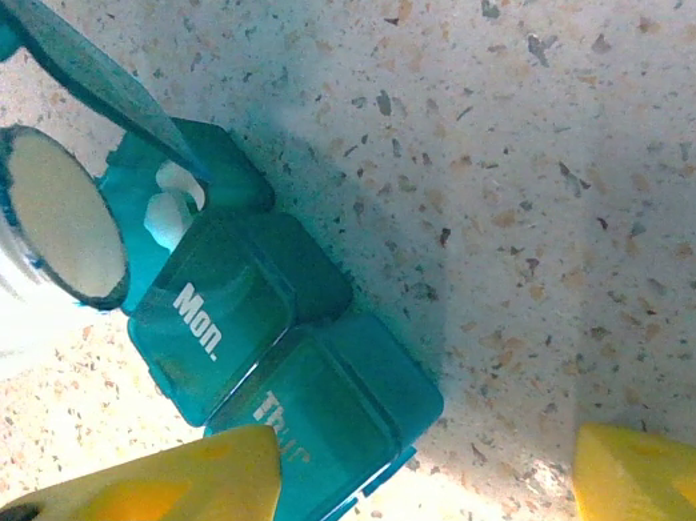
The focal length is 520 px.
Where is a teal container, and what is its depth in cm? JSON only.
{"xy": [246, 277], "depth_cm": 9.7}
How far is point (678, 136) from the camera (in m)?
0.083
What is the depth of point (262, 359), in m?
0.097
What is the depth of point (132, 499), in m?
0.071
